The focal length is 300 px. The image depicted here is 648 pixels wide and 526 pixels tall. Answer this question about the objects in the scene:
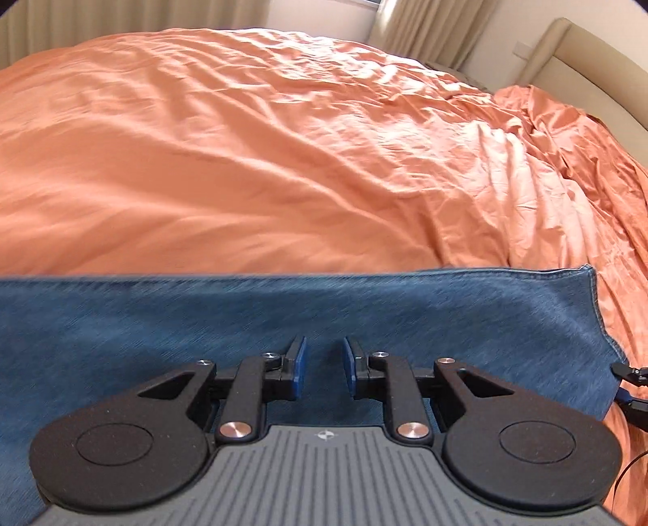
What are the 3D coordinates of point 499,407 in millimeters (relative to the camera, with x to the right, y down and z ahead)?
(45, 35, 62)

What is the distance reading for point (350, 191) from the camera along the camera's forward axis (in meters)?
0.249

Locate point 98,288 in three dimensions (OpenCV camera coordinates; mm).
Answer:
(-125, 9, 133)

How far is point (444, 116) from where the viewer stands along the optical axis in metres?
0.457

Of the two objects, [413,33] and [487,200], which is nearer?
[487,200]

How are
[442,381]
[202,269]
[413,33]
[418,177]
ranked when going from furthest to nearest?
1. [413,33]
2. [418,177]
3. [202,269]
4. [442,381]

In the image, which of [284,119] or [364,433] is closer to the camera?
[364,433]

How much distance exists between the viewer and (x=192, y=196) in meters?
0.204

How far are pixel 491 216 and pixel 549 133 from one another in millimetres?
706

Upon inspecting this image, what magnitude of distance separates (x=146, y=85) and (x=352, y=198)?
317mm

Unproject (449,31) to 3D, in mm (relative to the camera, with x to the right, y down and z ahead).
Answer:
(684, -1318, 1169)

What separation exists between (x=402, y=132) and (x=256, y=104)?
0.192m

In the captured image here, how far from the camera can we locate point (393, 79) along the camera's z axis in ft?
1.667

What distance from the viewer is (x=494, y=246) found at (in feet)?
0.885

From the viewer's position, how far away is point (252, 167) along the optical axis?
0.737 ft

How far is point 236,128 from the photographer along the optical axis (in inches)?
10.44

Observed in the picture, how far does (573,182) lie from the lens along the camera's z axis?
51.6 centimetres

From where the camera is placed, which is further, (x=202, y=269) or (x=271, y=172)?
(x=271, y=172)

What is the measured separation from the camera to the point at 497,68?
46.73 inches

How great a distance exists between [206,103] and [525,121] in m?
0.834

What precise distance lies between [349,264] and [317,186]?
7.3 centimetres

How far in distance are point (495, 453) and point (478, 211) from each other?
0.280 metres

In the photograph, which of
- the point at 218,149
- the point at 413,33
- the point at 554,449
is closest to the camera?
the point at 554,449
